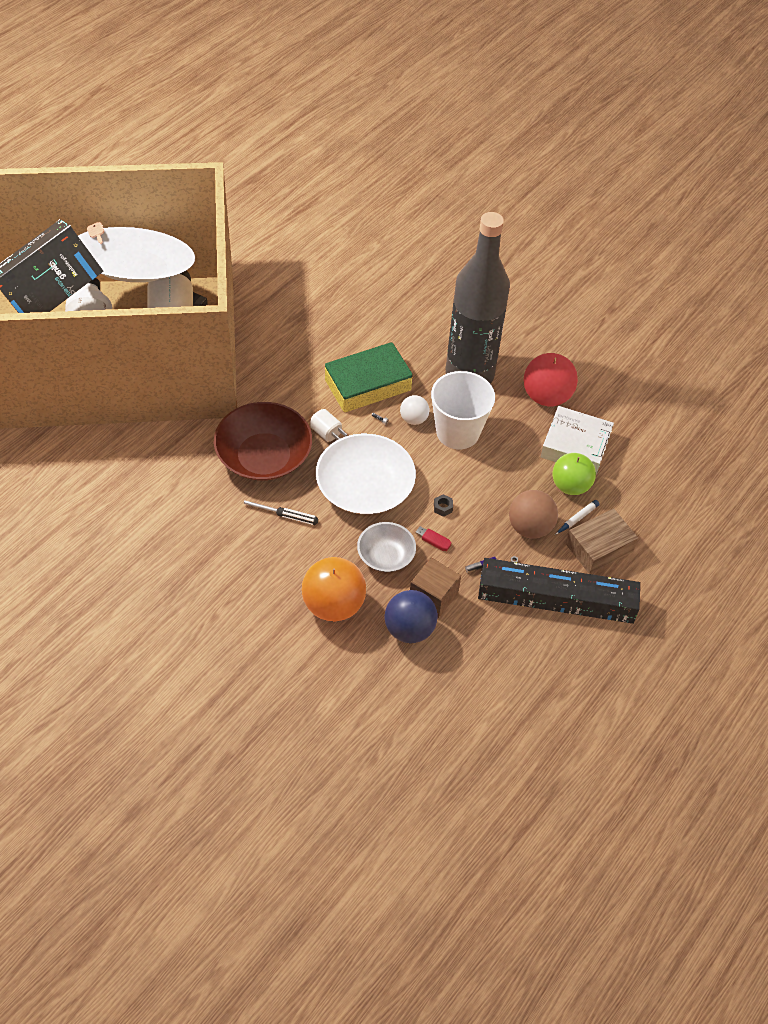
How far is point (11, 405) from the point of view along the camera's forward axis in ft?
5.612

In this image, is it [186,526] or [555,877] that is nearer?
[555,877]

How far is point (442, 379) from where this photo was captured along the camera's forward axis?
5.669 ft

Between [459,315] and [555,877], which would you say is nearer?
[555,877]

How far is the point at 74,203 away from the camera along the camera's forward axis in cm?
179.0

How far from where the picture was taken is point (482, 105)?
221.9cm

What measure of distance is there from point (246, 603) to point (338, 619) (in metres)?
0.131

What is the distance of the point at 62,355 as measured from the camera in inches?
64.46

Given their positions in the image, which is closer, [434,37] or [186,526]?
[186,526]

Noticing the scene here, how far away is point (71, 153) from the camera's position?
2.099 metres

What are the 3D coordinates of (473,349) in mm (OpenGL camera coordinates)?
(129, 235, -1752)

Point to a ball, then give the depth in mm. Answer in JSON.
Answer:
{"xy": [414, 410], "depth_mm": 1750}

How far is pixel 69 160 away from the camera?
2.089 metres

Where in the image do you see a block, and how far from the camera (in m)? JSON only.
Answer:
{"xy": [601, 540], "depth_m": 1.637}

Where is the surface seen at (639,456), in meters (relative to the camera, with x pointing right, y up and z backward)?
(0.372, 0.081, -1.766)

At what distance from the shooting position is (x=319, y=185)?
81.76 inches

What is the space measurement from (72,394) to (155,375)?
0.123 metres

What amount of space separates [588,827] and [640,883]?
0.281 ft

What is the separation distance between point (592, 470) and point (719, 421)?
0.835 feet
